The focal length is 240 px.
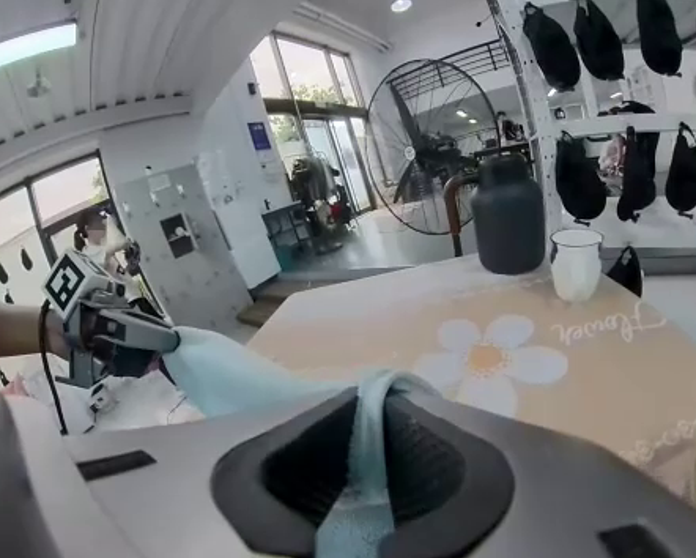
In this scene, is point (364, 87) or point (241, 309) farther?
point (364, 87)

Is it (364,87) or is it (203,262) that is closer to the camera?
(203,262)

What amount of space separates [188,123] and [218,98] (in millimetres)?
692

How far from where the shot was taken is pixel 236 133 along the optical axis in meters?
2.961

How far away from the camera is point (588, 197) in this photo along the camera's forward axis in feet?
1.557

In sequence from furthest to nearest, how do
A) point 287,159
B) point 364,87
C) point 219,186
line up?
point 364,87 → point 287,159 → point 219,186

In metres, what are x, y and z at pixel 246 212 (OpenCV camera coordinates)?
(-1.318, -0.851, 2.910)

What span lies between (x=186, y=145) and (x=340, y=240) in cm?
254.3

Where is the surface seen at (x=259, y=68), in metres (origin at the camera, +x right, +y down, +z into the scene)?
(-1.678, -3.709, 3.293)

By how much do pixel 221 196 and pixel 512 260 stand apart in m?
3.129

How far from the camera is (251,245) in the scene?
2940 mm

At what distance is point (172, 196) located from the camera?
2234 mm

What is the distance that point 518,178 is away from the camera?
1.099ft

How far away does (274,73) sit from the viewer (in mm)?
3580

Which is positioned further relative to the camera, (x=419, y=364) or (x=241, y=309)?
(x=241, y=309)

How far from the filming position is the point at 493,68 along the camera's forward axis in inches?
145.11

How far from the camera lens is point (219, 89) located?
2198mm

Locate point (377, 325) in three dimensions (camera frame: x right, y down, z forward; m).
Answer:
(0.051, 0.082, 0.413)

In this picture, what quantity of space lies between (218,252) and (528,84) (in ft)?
9.786

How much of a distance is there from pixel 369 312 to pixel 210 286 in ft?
8.552

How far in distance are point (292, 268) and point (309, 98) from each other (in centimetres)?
372.0

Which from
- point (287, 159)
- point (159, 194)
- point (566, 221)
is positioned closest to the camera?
point (566, 221)

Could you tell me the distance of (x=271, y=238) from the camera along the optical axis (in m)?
3.321
